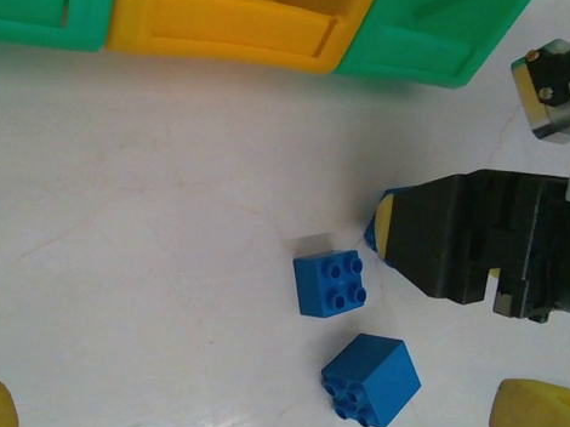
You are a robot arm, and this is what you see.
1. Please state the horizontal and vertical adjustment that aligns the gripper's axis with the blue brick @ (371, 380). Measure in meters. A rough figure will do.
You'd move 0.06 m right and 0.11 m down.
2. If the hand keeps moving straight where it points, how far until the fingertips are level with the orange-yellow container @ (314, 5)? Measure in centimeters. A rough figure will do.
20 cm more.
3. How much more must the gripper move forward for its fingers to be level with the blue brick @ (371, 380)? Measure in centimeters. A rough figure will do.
Something like 12 cm.
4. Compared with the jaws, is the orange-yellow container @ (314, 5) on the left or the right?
Easy: right.
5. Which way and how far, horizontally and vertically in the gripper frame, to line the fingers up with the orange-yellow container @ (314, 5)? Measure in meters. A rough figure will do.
Shift 0.03 m right and 0.07 m up.
